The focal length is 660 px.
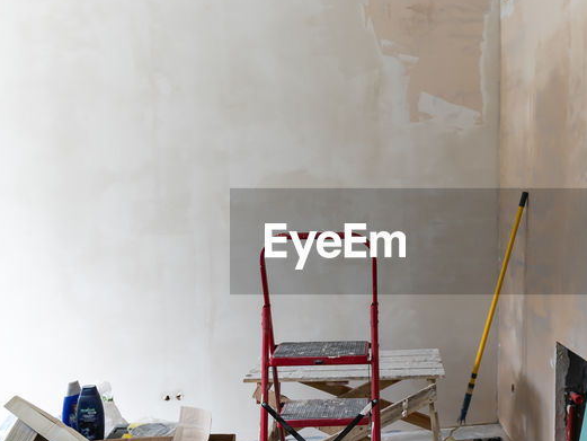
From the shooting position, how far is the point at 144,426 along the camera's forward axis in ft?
9.97

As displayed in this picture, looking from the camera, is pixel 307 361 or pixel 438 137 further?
pixel 438 137

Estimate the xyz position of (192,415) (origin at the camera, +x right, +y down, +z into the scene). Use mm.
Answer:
(-386, 796, 2816)

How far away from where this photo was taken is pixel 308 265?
165 inches

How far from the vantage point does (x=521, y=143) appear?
366cm

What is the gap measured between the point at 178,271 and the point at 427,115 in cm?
181

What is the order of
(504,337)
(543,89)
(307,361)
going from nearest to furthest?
1. (307,361)
2. (543,89)
3. (504,337)

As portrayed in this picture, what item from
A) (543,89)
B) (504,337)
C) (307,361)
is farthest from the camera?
(504,337)

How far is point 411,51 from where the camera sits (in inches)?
161

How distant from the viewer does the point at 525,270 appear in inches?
144

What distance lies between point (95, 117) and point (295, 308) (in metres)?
1.62

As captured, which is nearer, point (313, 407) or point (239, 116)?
point (313, 407)

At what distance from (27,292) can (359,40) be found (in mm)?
2460

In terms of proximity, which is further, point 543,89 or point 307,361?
point 543,89

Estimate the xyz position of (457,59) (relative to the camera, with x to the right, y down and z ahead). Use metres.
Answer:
(1.05, -1.03, 4.09)

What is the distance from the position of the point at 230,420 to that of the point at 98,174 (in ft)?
5.49

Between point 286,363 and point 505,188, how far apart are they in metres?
2.13

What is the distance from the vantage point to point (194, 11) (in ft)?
13.6

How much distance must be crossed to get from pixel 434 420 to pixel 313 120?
1937mm

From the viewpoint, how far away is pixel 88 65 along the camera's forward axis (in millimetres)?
4207

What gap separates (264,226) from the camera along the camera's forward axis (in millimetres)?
4222

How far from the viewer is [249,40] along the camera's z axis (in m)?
4.15

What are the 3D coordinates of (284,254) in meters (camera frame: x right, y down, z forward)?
(-0.03, 0.21, 4.17)
